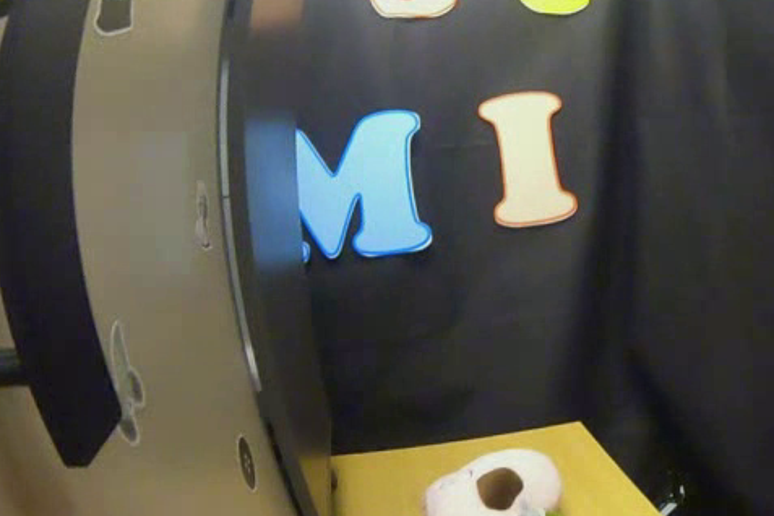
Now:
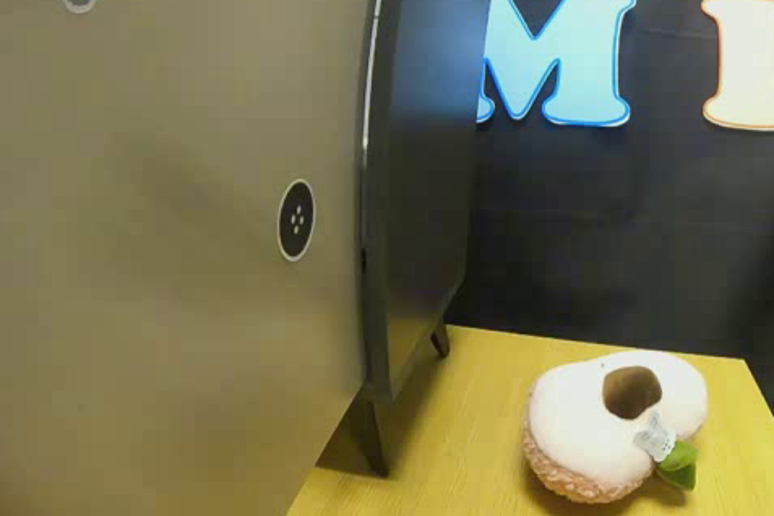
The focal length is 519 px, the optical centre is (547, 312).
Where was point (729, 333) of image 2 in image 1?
[561, 401]
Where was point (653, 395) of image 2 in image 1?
[516, 486]
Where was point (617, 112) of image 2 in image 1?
[420, 236]
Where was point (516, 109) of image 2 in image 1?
[331, 248]
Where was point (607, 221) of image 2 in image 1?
[431, 331]
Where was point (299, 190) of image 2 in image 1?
[242, 435]
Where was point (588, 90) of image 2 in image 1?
[391, 219]
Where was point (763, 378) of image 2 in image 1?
[600, 432]
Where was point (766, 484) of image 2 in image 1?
out of view
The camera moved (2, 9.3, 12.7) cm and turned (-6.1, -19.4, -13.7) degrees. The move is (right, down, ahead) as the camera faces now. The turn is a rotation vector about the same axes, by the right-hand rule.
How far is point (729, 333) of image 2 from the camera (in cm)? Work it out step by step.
Same point in image 1: (561, 401)
Lens distortion: too large to triangulate
Depth by eye ≈ 89.4 cm
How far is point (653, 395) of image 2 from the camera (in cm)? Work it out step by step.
Same point in image 1: (516, 486)
Lens distortion: too large to triangulate
Depth by eye ≈ 47.8 cm
